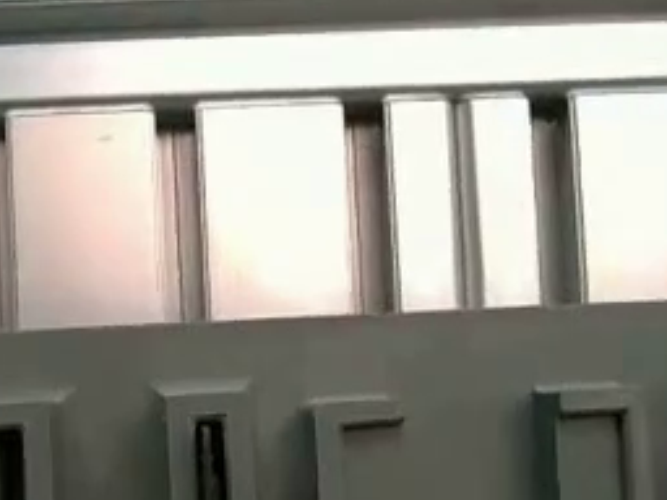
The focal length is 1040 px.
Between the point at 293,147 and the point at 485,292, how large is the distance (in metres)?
0.051

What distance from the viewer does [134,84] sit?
219mm

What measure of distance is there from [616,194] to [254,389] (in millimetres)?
89

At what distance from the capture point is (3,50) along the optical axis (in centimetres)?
21.5

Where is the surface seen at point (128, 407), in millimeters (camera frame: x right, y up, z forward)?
(-40, -31, 201)

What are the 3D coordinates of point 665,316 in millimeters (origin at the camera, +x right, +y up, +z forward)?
(67, -14, 226)

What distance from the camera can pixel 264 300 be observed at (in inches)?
8.51

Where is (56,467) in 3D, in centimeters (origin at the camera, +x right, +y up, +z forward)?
(-5.1, -4.0, 18.3)

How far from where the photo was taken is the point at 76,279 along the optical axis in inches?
8.26

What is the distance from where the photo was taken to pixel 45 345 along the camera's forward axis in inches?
7.89

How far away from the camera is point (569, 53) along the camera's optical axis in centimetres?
23.8

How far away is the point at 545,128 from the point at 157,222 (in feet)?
0.289

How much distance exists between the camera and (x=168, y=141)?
0.729 feet

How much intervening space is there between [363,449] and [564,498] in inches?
1.61

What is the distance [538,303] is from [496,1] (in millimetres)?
66

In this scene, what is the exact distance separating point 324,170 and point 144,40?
47 mm

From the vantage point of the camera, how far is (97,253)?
211 mm

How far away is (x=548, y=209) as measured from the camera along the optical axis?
9.35 inches
